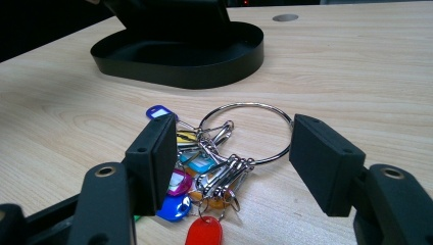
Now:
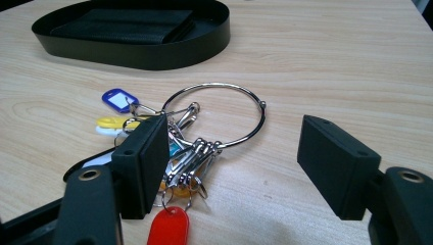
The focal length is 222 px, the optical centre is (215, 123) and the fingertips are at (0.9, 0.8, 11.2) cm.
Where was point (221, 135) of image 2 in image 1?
[253, 152]
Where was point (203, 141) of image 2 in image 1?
[237, 157]
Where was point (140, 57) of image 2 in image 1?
[180, 77]
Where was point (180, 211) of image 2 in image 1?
[214, 221]
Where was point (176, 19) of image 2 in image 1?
[214, 42]
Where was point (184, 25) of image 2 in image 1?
[220, 47]
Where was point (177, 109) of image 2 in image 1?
[213, 126]
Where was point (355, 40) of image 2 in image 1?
[394, 61]
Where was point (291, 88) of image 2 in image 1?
[324, 109]
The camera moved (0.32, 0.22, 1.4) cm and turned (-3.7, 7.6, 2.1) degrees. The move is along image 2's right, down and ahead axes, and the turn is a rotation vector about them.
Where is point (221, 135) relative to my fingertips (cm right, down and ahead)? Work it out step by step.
In image 1: (253, 152)
Lens distortion: small
Without the rotation = (253, 152) rotated by (3.7, -7.6, -2.1) degrees = (224, 136)
Shift in x = 224 - 221 = 3 px, too small to triangulate
Depth ≈ 17.0 cm
Right of the camera = (x - centre x) · depth / focal length = (221 - 215) · 17.0 / 222 = 0.5 cm
Down from the camera = (y - centre y) · depth / focal length = (135 - 123) · 17.0 / 222 = 0.9 cm
Offset = (right, down, depth) - fingertips = (0.5, 0.9, 17.0) - (0.9, 0.8, 11.2) = (-0.4, 0.1, 5.8) cm
Between the fingers? no
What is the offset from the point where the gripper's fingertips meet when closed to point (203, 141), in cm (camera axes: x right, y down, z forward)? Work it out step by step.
In image 1: (237, 157)
Lens distortion: small
Without the rotation = (237, 157) rotated by (3.7, -7.6, -2.1) degrees = (208, 142)
Shift in x = 208 - 203 = 5 px, too small to triangulate
Depth ≈ 14.6 cm
Right of the camera = (x - centre x) · depth / focal length = (203 - 215) · 14.6 / 222 = -0.8 cm
Down from the camera = (y - centre y) · depth / focal length = (141 - 123) · 14.6 / 222 = 1.2 cm
Offset = (right, down, depth) - fingertips = (-0.8, 1.2, 14.6) - (0.9, 0.8, 11.2) = (-1.7, 0.4, 3.4) cm
Between the fingers? no
